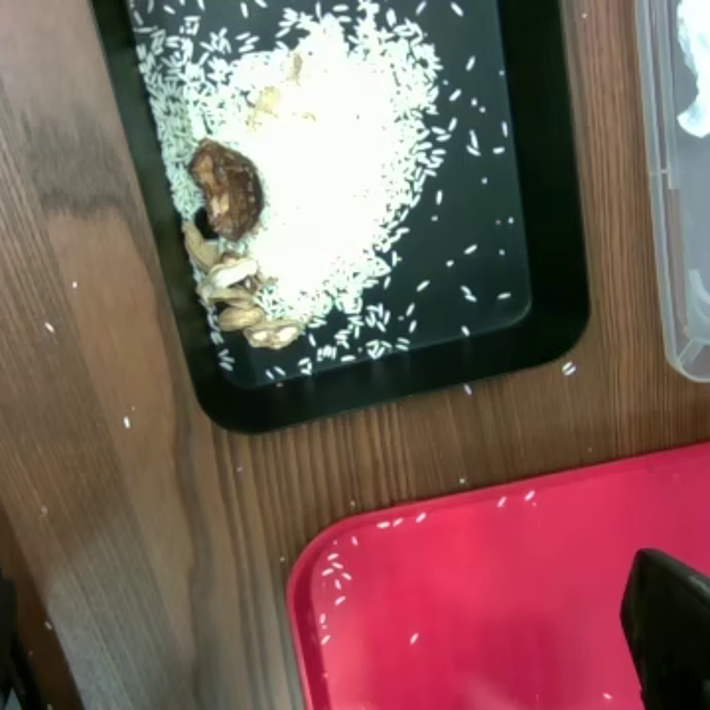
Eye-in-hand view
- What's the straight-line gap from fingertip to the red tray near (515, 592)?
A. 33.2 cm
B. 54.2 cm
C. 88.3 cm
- A
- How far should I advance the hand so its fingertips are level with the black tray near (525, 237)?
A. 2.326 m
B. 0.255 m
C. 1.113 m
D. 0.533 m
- B
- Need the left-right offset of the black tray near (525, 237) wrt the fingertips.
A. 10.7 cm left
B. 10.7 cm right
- B
